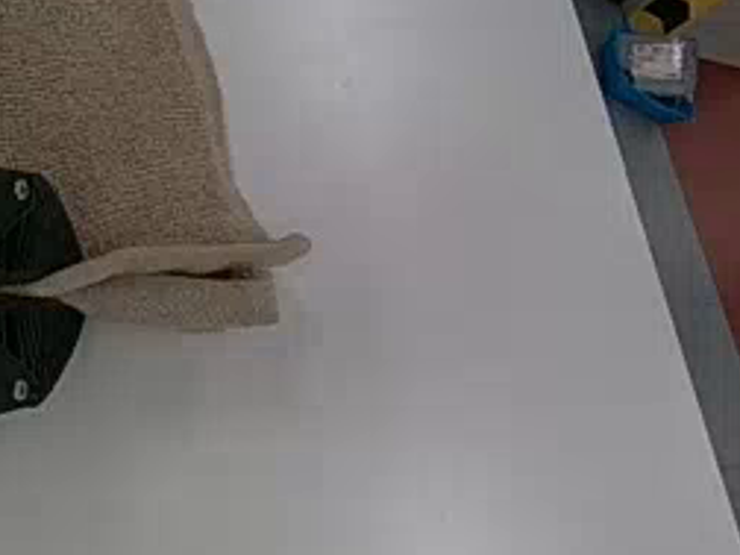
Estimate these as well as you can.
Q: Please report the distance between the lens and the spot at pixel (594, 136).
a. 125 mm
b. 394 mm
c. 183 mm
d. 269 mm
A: b
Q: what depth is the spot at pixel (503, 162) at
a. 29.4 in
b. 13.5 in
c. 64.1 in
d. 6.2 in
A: b
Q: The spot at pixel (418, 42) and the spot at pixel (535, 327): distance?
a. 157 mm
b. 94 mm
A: a
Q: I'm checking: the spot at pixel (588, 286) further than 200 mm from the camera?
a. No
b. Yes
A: b
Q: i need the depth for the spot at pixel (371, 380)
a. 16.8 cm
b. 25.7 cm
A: b
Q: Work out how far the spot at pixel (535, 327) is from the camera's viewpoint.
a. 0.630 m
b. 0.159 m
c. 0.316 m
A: c
